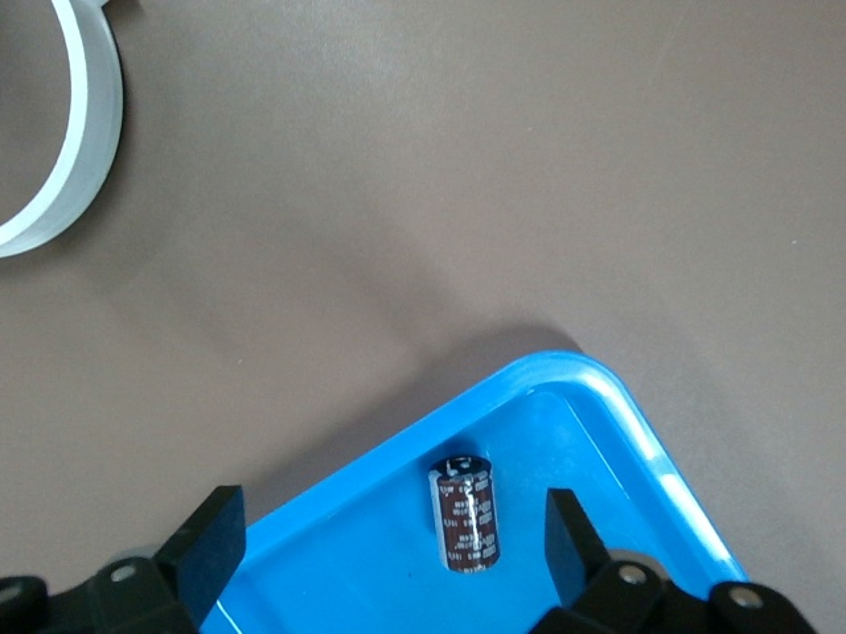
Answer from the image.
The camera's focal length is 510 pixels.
From the camera's view, which of the two is not the leftmost: the white curved clip or the dark cylindrical electrolytic capacitor?
the dark cylindrical electrolytic capacitor
Pushing the white curved clip over toward the dark cylindrical electrolytic capacitor: right or left, camera view?
right
